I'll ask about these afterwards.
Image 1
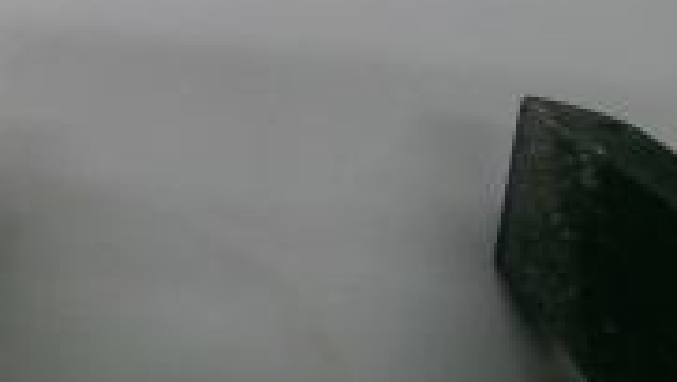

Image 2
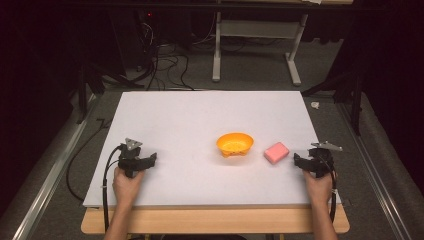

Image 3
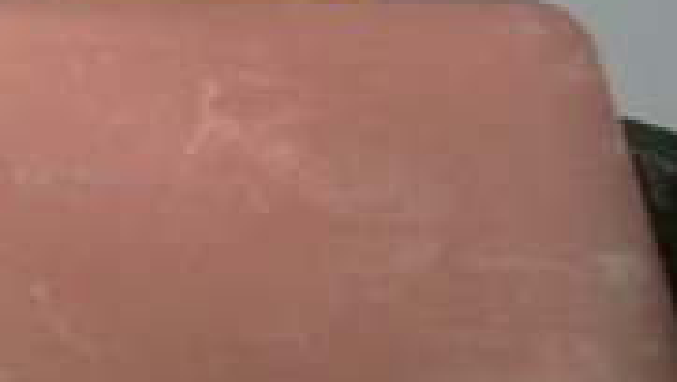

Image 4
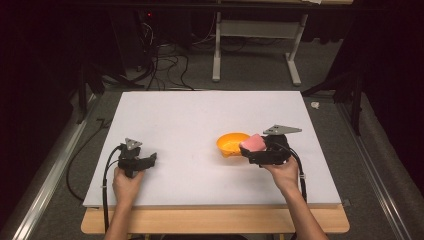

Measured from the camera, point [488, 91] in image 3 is 3.2 in away.
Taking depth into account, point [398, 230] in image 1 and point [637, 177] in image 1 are 1.6 in apart.
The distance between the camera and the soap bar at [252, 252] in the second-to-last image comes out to 2.8 in.
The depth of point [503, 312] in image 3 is 2.9 in.
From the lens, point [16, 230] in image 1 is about 4.1 in away.
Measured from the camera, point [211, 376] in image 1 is 4.0 in away.
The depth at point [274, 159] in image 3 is 3.0 in.
